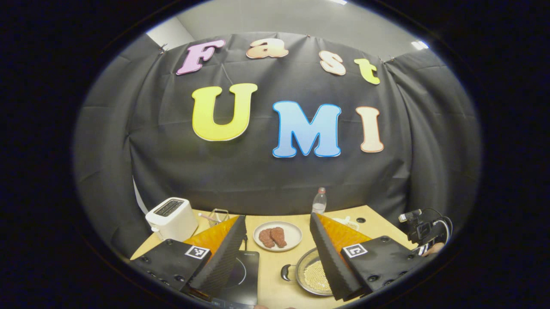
[INFO] nearest to cam (pixel (183, 135)|pixel (386, 187)): Pixel (183, 135).
[INFO] shallower of pixel (353, 158) and pixel (310, 250): Pixel (310, 250).
[INFO] pixel (216, 109) z-depth: 57 cm.
[INFO] greater camera distance (pixel (364, 164), pixel (315, 216)): Pixel (364, 164).
